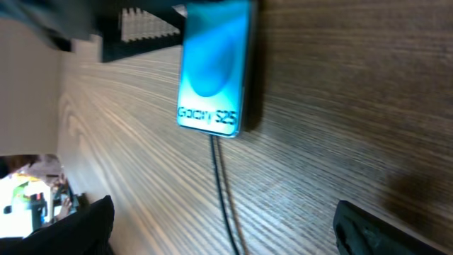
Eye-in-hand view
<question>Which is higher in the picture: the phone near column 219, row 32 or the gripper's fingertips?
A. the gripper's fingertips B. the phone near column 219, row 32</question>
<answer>B</answer>
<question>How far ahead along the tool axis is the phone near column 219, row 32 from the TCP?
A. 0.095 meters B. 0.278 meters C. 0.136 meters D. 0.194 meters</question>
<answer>A</answer>
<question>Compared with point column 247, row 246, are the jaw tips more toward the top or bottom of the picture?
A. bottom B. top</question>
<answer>B</answer>
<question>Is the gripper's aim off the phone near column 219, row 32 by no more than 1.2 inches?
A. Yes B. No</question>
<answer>B</answer>
